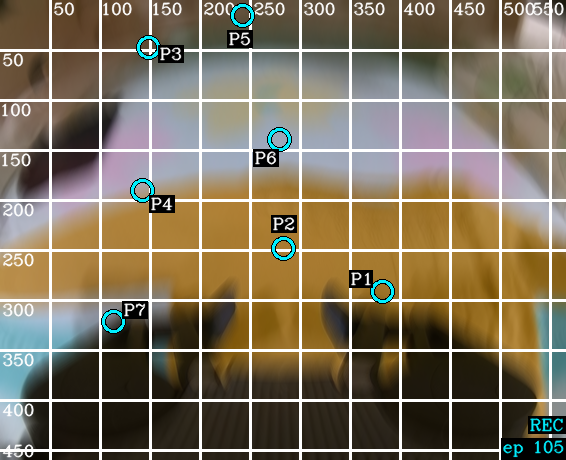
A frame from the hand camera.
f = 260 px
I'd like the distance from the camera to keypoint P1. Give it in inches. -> Roughly 8.1 in.
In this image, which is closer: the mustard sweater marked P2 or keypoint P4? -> Should be the mustard sweater marked P2.
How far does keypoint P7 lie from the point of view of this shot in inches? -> I'd estimate 7.5 in.
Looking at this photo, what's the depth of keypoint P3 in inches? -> Looks like 25.3 in.
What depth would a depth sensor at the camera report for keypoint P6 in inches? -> Somewhere near 13.4 in.
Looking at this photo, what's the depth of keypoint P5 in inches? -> Its depth is about 25.5 in.
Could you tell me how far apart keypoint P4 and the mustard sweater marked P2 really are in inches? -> Approximately 7.5 in.
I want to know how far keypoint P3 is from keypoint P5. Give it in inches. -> About 13.3 in apart.
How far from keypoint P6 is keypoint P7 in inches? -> That's roughly 11.5 in.
